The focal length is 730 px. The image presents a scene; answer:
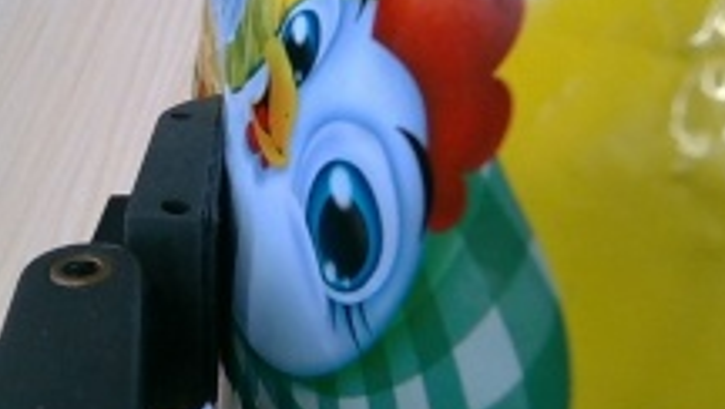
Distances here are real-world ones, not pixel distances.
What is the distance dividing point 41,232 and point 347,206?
287 millimetres

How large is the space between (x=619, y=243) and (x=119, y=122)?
28.4 cm

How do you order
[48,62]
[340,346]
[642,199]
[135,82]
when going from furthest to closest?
[48,62]
[135,82]
[340,346]
[642,199]

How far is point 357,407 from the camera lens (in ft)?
0.24

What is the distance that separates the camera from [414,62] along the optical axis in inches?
2.48

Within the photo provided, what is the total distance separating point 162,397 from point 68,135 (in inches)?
10.83

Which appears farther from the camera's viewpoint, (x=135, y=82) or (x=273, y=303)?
(x=135, y=82)

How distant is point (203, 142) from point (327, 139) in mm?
33

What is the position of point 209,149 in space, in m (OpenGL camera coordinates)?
(-0.021, 0.008, -0.098)

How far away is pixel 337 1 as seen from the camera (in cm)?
7.0

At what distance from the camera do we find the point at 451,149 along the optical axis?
0.202 feet

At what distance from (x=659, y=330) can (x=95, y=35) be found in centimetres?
34.2

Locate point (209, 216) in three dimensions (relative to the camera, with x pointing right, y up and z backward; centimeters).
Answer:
(-1.9, -0.1, -8.7)

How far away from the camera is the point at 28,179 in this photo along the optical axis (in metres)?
0.34

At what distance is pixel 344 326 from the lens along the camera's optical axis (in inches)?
2.84

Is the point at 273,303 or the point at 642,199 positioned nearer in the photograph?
the point at 642,199

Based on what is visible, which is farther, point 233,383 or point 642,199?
point 233,383

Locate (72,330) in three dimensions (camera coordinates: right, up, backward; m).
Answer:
(-0.027, -0.012, -0.067)

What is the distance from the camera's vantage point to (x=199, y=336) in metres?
0.09

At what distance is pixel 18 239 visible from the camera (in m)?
0.33

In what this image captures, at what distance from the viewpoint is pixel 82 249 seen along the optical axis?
78 millimetres

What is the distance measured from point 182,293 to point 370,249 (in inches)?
1.11

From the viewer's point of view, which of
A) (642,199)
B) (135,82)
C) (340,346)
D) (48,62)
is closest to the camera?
(642,199)
